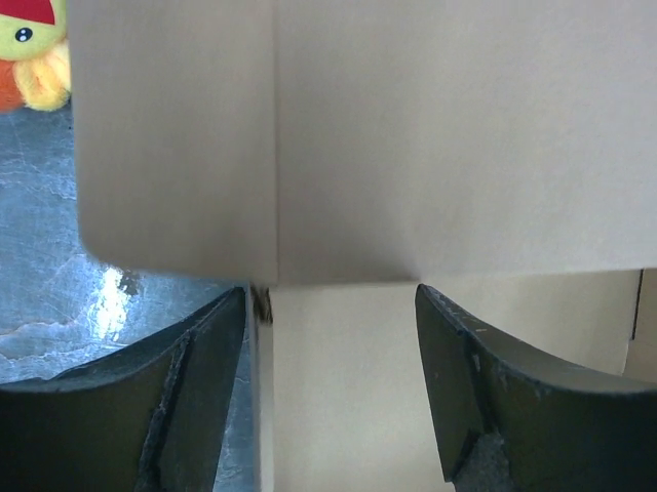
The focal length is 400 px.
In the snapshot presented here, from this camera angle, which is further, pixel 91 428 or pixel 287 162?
pixel 287 162

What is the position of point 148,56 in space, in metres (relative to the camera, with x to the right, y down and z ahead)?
(-0.057, -0.058, 0.122)

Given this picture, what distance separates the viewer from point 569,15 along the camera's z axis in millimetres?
146

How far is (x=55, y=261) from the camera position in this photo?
0.551 feet

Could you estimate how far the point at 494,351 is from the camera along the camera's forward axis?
89 mm

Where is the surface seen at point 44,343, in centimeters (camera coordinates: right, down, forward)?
(-12.6, 4.2, 17.2)

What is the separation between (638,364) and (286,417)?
0.24 m

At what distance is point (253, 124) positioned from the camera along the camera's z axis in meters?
0.13

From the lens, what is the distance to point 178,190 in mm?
130

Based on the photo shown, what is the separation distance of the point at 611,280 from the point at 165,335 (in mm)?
269

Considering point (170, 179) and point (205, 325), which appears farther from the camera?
point (170, 179)

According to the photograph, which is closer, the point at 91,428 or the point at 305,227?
the point at 91,428

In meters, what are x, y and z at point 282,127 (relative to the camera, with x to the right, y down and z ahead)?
(-0.017, -0.039, 0.130)

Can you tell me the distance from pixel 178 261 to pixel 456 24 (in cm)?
12.5

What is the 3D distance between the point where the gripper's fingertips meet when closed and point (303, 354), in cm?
6.4

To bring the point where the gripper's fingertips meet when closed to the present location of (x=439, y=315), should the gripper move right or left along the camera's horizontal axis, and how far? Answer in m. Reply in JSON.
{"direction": "right", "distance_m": 0.033}

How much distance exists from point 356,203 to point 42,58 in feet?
0.39

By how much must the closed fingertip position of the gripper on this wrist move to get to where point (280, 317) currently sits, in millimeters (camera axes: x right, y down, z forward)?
(-24, 15, 45)

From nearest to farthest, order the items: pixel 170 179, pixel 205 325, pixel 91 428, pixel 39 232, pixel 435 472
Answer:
1. pixel 91 428
2. pixel 205 325
3. pixel 170 179
4. pixel 39 232
5. pixel 435 472

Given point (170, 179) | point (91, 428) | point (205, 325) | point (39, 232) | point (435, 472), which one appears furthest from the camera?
point (435, 472)

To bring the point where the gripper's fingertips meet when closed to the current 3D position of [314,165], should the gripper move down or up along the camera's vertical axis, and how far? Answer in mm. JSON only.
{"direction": "up", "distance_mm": 46}

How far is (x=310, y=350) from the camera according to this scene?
0.663ft

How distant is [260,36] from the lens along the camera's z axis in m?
0.12

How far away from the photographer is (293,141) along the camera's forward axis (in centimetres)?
13.2

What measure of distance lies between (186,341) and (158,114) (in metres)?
0.07

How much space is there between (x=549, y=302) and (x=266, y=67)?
8.40 inches

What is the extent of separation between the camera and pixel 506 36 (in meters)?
0.14
